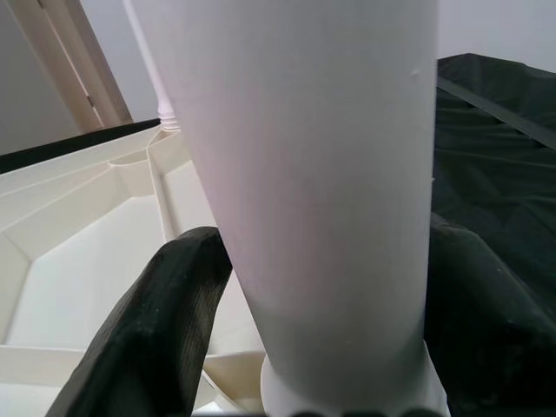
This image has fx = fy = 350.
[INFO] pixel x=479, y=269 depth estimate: 6.2 cm
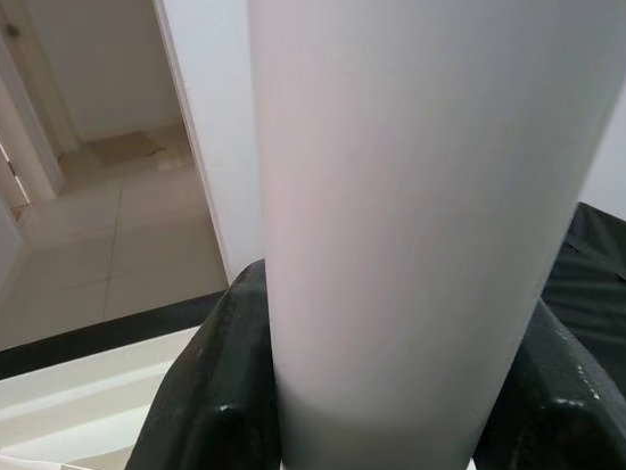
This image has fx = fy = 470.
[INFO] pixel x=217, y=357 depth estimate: 5.9 cm
